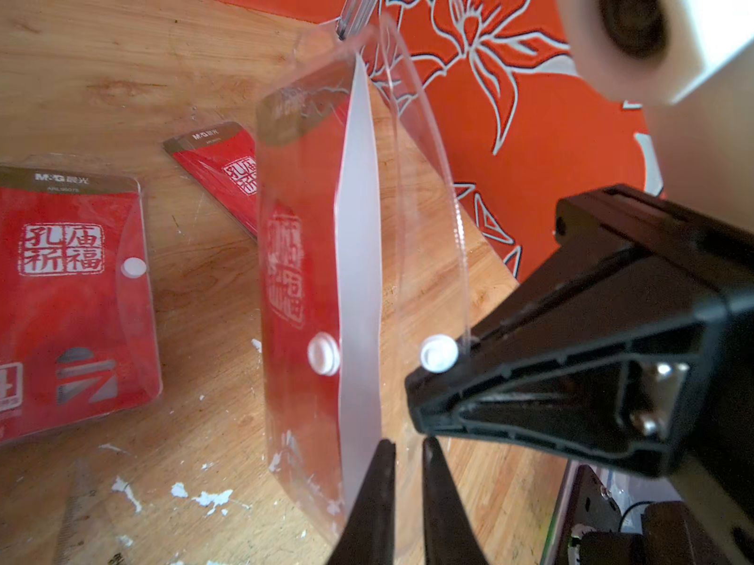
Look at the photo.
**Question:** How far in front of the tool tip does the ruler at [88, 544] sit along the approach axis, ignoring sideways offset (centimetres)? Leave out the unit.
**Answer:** 2

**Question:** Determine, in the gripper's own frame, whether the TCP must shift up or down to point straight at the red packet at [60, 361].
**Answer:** down

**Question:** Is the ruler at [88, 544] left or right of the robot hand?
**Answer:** left

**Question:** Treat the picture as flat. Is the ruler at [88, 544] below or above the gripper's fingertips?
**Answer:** below

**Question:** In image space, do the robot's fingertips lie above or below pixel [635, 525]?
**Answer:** above

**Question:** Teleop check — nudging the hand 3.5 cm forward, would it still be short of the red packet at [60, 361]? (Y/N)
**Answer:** Y

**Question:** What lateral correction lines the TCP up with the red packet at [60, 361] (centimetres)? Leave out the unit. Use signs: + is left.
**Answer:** +19

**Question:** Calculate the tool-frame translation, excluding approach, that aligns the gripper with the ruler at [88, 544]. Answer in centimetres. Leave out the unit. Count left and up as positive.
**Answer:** (+16, -10)

